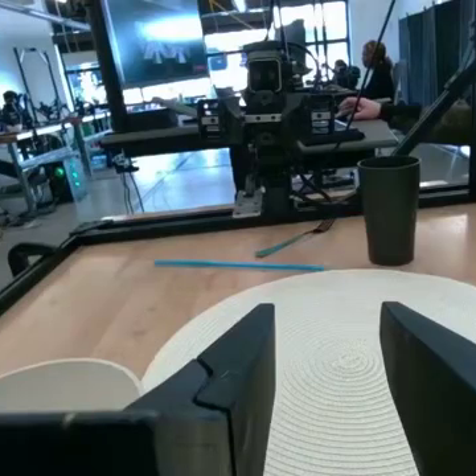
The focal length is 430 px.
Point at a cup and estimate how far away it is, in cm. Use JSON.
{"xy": [389, 173], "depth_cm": 50.3}
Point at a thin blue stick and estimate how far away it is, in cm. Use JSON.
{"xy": [173, 263], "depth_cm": 63.6}
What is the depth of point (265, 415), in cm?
8.7
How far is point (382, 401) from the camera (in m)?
0.324
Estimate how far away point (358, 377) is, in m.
0.352
